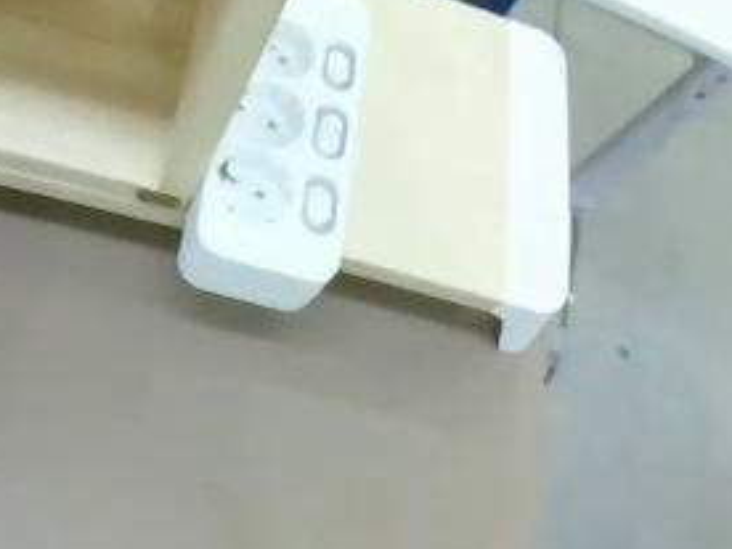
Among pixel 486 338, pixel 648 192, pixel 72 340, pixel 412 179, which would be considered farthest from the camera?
pixel 648 192

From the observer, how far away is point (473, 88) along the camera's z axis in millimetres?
567

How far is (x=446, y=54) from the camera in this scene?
0.570 meters

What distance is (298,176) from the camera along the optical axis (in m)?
0.454

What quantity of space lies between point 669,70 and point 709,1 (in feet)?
4.608

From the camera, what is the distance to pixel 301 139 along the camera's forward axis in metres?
0.464

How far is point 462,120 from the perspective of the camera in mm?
554

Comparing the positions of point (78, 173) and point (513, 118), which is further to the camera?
point (513, 118)

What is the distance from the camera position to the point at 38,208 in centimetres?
49.5

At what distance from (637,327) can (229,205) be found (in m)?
1.483

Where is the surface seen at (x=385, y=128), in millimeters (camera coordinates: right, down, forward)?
(12, -81, 532)

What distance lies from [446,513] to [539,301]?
126 mm

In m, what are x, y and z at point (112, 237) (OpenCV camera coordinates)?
(-0.135, -0.021, 0.504)

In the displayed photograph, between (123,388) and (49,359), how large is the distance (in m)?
0.041

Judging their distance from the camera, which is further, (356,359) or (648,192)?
(648,192)

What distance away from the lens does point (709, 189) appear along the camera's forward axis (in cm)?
202.5

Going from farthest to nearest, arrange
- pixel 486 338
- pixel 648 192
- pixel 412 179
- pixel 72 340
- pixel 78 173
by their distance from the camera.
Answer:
pixel 648 192 > pixel 486 338 > pixel 412 179 > pixel 72 340 > pixel 78 173

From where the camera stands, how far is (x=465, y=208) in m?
0.530

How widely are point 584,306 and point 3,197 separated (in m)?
1.414

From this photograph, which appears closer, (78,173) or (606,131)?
(78,173)

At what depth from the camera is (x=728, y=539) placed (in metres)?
1.700

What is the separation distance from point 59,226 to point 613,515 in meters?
1.353

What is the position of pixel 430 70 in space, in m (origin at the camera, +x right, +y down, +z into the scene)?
(0.040, -0.121, 0.561)
